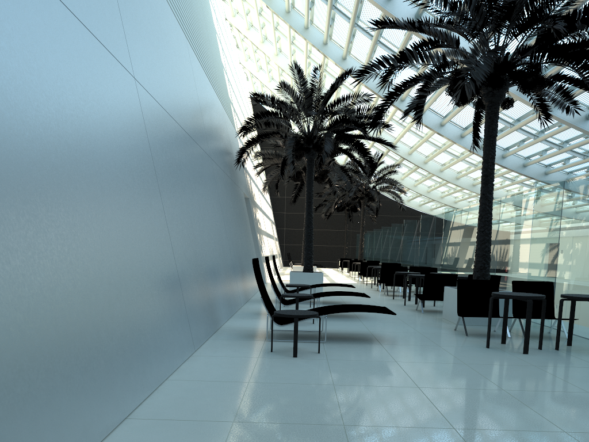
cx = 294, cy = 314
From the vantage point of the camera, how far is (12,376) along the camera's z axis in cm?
247

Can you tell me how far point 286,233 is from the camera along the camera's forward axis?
3964cm

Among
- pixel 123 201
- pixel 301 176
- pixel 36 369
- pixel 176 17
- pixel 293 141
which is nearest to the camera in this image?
pixel 36 369

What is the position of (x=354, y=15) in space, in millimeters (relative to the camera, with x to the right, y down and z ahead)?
(1951, -9798, 16436)

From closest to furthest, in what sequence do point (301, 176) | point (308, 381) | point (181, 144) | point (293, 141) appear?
point (308, 381) < point (181, 144) < point (293, 141) < point (301, 176)

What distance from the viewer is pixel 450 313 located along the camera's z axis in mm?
9745

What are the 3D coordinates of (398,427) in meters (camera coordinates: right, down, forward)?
(0.77, 0.84, 3.71)

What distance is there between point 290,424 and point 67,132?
2.69 metres

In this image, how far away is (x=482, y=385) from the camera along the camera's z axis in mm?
4976

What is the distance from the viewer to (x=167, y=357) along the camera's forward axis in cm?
504

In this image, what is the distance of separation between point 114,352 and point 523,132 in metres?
18.1

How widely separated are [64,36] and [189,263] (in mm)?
3261

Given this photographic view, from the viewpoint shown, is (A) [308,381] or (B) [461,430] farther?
(A) [308,381]

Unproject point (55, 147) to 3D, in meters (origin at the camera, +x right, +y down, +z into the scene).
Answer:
(-1.63, -1.14, 3.42)

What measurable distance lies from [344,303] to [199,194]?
5382mm

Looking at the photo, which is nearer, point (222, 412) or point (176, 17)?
point (222, 412)

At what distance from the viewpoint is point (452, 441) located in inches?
136

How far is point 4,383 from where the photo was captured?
2395mm

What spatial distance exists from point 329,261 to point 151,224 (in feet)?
115

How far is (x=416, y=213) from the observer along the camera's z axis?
3935cm

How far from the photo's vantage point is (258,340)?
23.2 ft

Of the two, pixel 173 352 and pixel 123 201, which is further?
pixel 173 352

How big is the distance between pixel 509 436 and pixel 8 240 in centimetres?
344
